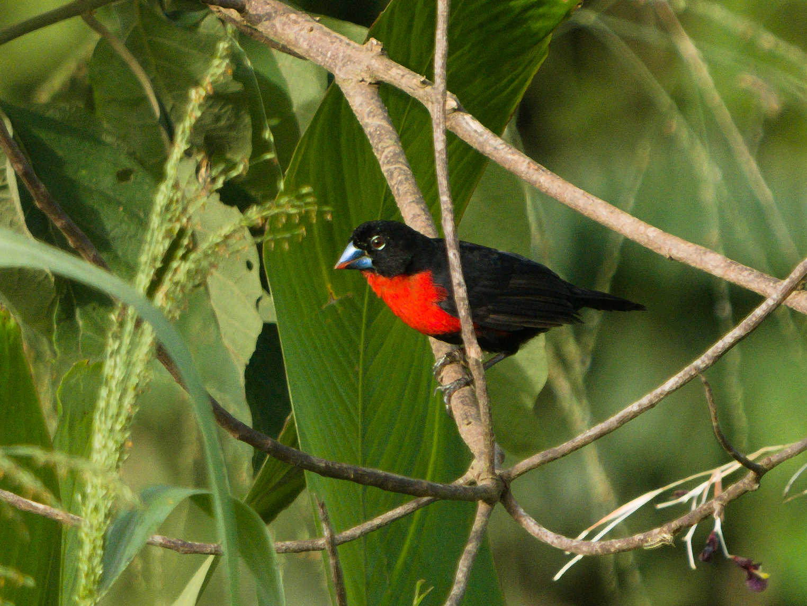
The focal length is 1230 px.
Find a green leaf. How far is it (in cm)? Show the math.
Pixel: (172, 86)
Edges: (101, 41), (280, 172)
Size in pixels = √((280 - 101)² + (172 - 41)²) = 222 px
True size ≈ 9.7 cm
Distance = focal length · true size / size in pixels = 1230 · 9.7 / 222 = 53.7 cm
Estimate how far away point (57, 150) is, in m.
0.524
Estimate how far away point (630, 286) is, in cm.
66.1
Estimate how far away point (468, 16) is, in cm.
49.8
